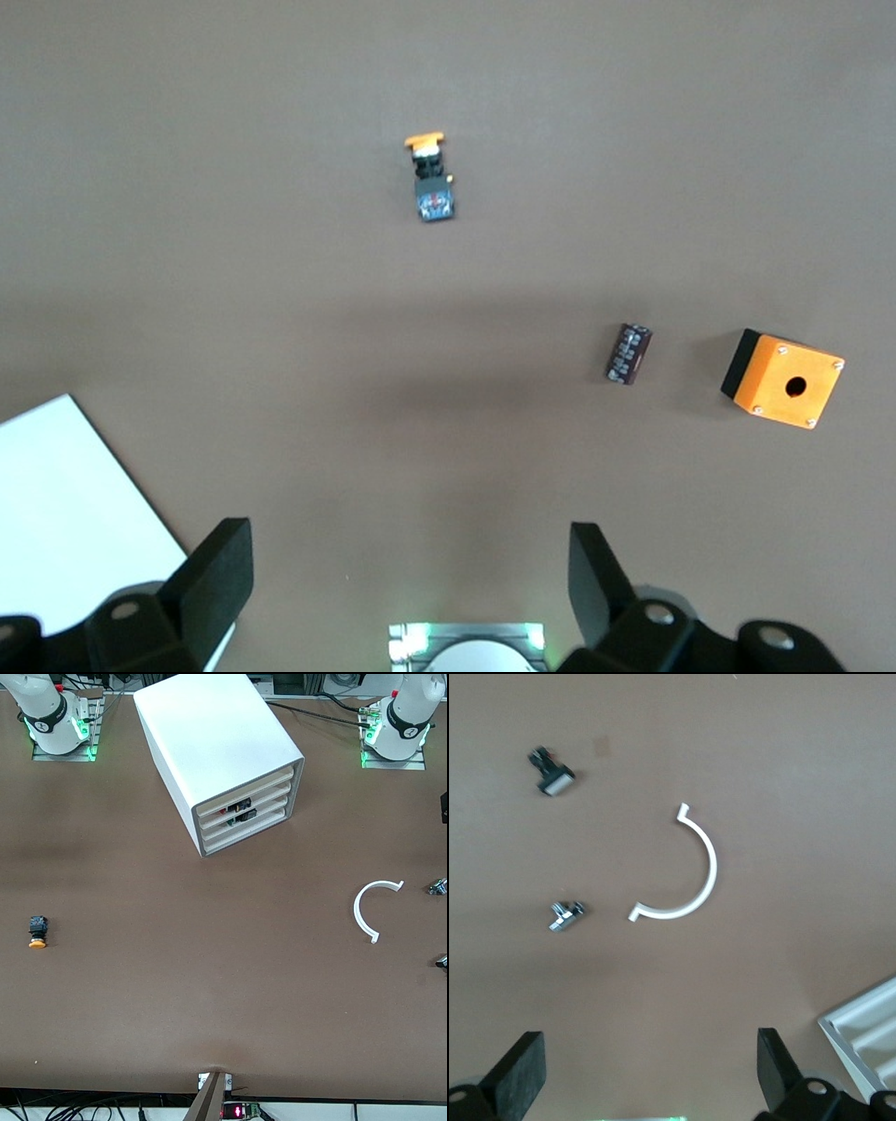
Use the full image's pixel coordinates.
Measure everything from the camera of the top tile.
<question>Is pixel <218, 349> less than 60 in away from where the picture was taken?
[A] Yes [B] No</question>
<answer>A</answer>
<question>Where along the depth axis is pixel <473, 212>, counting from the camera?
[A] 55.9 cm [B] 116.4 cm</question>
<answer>A</answer>
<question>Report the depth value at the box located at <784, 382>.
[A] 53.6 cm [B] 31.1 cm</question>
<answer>A</answer>
